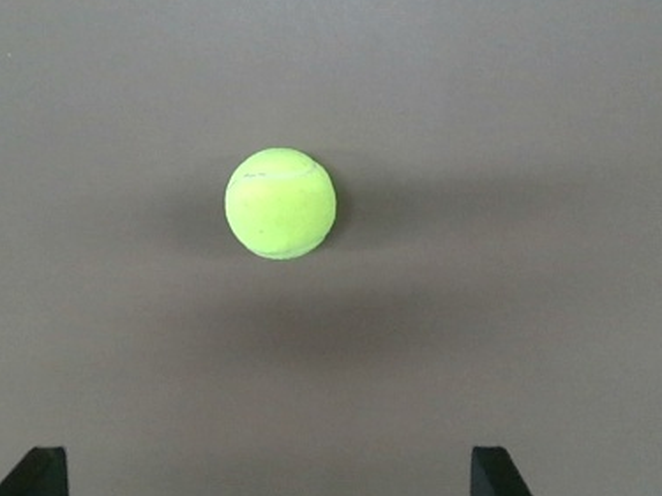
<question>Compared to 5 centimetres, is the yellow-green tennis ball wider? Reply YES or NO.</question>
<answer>YES</answer>
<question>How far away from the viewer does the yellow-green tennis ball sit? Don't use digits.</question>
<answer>forty centimetres</answer>
